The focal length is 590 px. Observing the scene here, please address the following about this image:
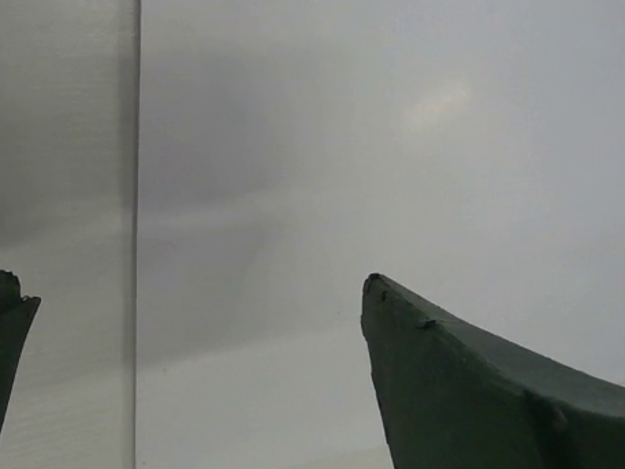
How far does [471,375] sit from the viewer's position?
0.299 feet

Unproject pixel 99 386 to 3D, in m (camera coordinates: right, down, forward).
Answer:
(-0.073, 0.052, 0.194)

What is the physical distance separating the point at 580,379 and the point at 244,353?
0.14m

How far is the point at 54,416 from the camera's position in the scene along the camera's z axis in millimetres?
192

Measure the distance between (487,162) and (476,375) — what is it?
152mm

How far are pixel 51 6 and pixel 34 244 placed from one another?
6.6cm

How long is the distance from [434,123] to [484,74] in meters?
0.02

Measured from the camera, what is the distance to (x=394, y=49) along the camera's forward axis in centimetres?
18.7

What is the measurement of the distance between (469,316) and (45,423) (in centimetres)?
17.6

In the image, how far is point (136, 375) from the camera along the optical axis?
19.9 centimetres

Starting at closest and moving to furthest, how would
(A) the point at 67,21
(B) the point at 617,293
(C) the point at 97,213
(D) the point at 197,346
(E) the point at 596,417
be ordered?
1. (E) the point at 596,417
2. (A) the point at 67,21
3. (C) the point at 97,213
4. (D) the point at 197,346
5. (B) the point at 617,293

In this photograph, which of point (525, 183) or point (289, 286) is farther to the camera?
point (525, 183)

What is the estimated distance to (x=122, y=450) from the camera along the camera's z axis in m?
0.21

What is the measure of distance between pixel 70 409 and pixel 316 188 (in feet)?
0.37

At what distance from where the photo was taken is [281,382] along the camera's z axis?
0.23m

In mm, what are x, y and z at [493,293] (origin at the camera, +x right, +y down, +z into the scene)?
(74, 25, 266)

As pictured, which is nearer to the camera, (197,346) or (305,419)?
(197,346)

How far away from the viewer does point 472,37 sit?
199 millimetres

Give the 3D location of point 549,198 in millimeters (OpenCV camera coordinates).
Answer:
(92, -14, 254)

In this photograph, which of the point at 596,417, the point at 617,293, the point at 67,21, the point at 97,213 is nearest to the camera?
the point at 596,417

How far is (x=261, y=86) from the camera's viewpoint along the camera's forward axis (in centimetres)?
17.2

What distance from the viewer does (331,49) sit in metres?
0.18

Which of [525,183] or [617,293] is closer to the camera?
[525,183]
